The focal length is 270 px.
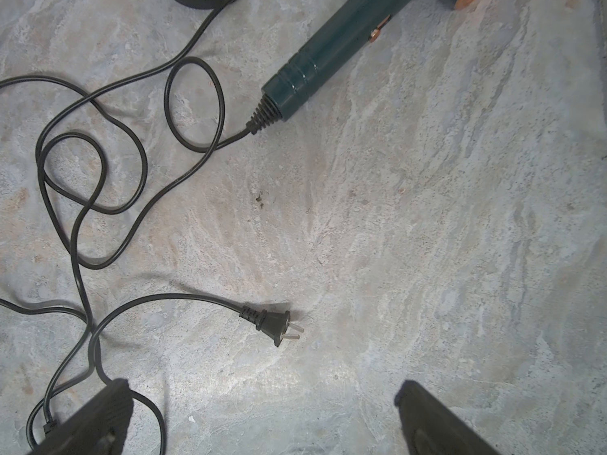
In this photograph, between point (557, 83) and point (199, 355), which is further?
point (557, 83)

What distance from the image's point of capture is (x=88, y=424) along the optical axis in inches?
2.49

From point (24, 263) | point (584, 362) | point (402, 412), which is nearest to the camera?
point (402, 412)

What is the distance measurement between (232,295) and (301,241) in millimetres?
81

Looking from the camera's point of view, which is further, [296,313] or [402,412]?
[296,313]

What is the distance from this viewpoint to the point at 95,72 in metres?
0.249

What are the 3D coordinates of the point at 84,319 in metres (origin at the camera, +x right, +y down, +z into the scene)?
(-0.216, 0.084, 0.237)

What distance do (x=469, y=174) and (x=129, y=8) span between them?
1.176 ft

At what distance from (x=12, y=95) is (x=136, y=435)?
1.131ft

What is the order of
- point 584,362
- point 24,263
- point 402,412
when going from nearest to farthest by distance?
point 402,412 → point 24,263 → point 584,362

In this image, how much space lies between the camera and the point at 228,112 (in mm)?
258

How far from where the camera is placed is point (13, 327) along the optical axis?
23.2 cm

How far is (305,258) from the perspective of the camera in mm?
258

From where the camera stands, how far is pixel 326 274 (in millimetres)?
259

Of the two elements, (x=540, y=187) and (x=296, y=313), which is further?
(x=540, y=187)

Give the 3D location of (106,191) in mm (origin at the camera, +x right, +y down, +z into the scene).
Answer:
(-196, -33, 245)

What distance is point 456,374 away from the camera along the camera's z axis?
0.865ft

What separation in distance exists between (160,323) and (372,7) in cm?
31.4

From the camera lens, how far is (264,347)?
0.251 meters

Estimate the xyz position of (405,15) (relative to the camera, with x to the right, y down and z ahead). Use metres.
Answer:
(0.091, -0.182, 0.275)

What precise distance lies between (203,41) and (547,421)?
1.472ft

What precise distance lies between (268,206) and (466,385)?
232 millimetres

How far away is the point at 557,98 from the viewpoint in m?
0.282
